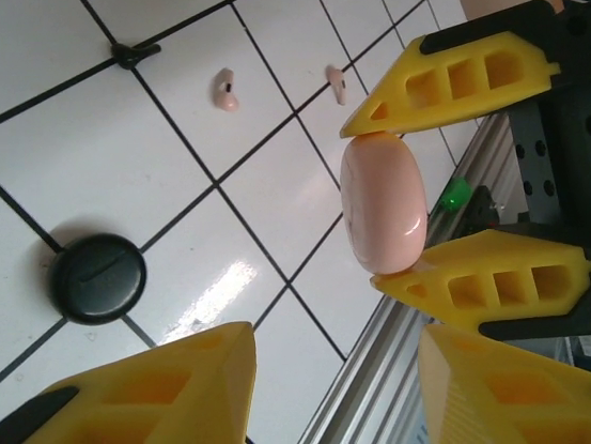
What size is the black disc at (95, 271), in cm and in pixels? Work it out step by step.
True span ~ 4.6 cm
Edge pixels: (87, 238), (108, 321)
Span in pixels = sqrt((108 - 87)**2 + (321 - 238)**2) = 86 px
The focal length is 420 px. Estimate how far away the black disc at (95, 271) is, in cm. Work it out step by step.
Depth = focal length * true span / span in pixels = 420 * 4.6 / 86 = 22.5 cm
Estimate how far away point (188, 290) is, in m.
0.28
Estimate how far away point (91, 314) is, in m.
0.22
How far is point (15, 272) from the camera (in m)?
0.21
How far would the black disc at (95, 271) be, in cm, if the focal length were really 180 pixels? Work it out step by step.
Depth = focal length * true span / span in pixels = 180 * 4.6 / 86 = 9.6 cm
